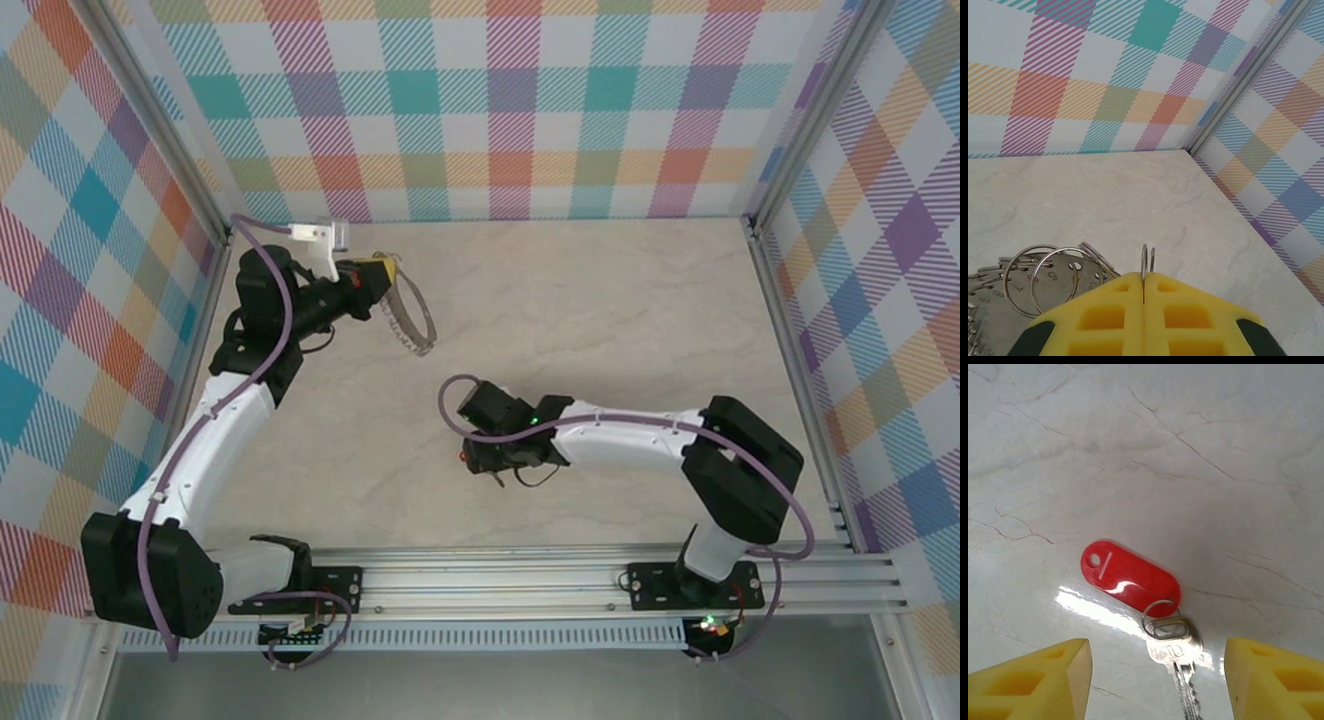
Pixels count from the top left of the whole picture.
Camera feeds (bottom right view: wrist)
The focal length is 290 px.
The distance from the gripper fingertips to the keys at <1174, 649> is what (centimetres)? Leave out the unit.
3.8
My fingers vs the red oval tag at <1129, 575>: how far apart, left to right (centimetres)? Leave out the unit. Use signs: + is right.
-1.1
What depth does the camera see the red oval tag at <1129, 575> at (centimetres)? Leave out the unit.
12.8
